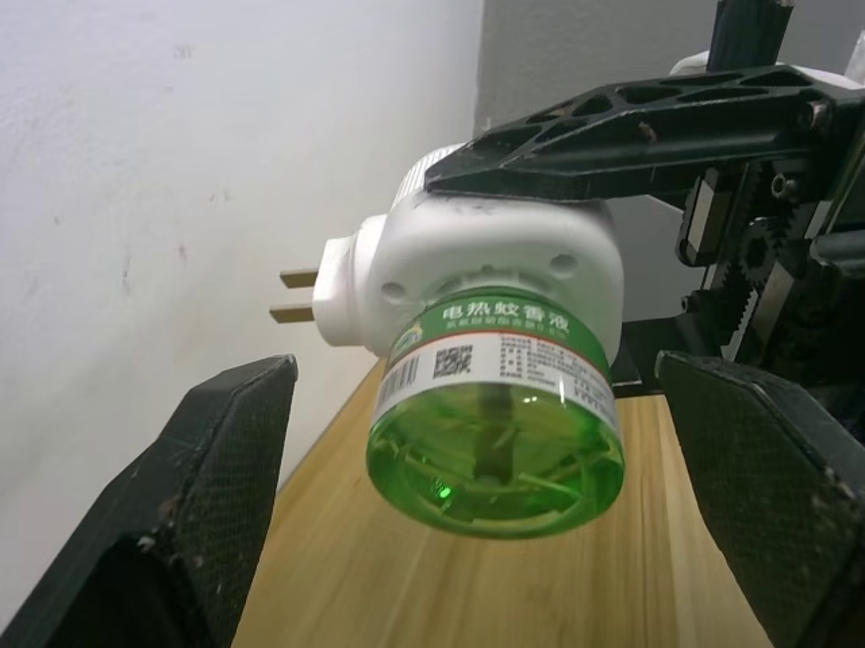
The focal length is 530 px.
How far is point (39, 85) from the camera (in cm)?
15.7
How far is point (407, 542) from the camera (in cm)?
28.7
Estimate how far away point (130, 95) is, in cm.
18.6
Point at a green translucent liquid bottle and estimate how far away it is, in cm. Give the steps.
Position in the image: (496, 444)
Edges: (375, 413), (615, 413)
Size in the image = 615 - 375 = 240 px
Physical size: about 3.7 cm
Depth = focal length * physical size / size in the image = 530 * 3.7 / 240 = 8.2 cm
